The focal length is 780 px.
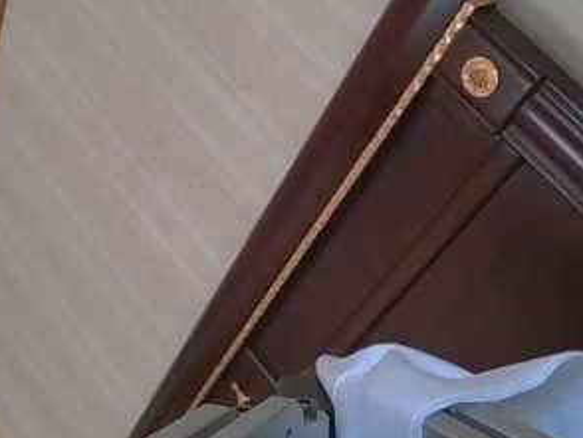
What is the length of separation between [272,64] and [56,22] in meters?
0.547

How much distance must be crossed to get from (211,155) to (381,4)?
417mm

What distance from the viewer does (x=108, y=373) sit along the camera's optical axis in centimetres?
172.9

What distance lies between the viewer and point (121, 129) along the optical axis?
1386 mm

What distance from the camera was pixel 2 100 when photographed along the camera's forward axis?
1.657m

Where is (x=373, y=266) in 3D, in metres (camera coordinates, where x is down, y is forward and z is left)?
(0.062, 1.028, -0.109)

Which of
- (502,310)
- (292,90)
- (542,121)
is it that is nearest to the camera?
(542,121)

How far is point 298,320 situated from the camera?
116.7 cm

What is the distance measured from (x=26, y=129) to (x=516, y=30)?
3.758 feet

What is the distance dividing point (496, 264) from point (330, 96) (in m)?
0.314

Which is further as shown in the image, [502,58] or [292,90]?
[292,90]

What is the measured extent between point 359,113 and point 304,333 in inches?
15.04

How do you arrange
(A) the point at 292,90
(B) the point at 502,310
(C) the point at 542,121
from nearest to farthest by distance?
(C) the point at 542,121 < (B) the point at 502,310 < (A) the point at 292,90

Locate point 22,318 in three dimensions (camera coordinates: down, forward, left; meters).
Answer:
(0.250, 1.957, 0.677)

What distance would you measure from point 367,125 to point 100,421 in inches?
47.30

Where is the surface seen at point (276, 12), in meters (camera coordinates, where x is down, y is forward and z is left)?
(-0.279, 1.045, 0.020)

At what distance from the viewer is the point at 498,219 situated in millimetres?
874

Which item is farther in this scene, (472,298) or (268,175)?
(268,175)

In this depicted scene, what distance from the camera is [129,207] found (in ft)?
4.750

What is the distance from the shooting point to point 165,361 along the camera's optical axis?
60.51 inches

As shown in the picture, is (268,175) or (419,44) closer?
(419,44)

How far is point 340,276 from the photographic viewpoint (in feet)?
3.534

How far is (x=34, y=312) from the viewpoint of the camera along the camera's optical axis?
74.65 inches
